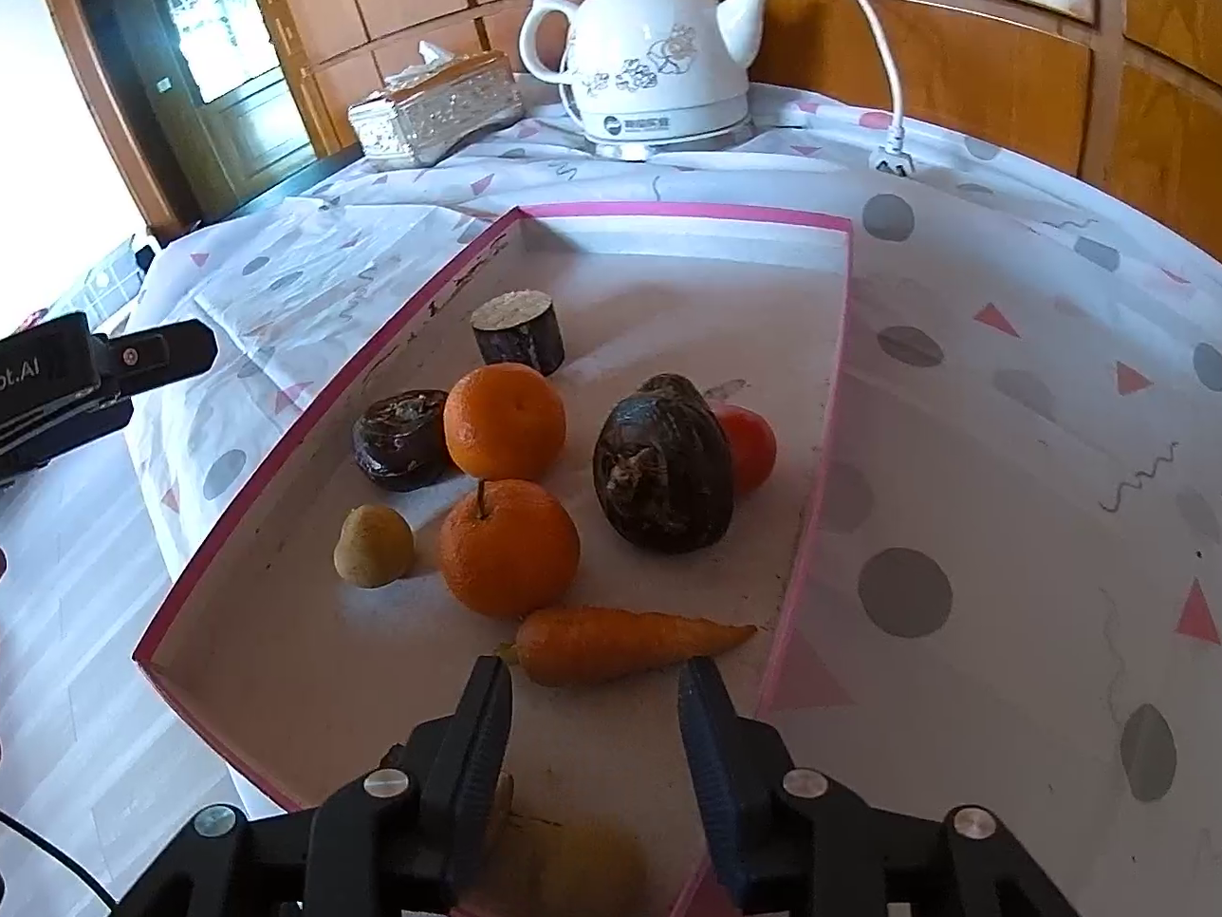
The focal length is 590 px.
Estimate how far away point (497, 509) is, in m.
0.149
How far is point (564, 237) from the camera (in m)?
0.296
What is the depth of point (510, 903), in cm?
11.7
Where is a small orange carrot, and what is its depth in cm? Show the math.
Pixel: (561, 644)
Endpoints: (510, 646), (736, 646)
Size in pixels = 736 - 510 = 226 px
Physical size ≈ 5.8 cm
Depth = focal length · physical size / size in pixels = 590 · 5.8 / 226 = 15.1 cm
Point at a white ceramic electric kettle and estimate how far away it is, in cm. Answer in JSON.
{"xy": [656, 57], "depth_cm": 32.9}
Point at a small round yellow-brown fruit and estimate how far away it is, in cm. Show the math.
Pixel: (377, 550)
Endpoints: (374, 505), (374, 587)
Size in pixels = 587 - 505 = 82 px
Physical size ≈ 2.5 cm
Depth = focal length · physical size / size in pixels = 590 · 2.5 / 82 = 18.0 cm
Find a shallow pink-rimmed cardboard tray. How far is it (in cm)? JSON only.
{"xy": [298, 674], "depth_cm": 16.8}
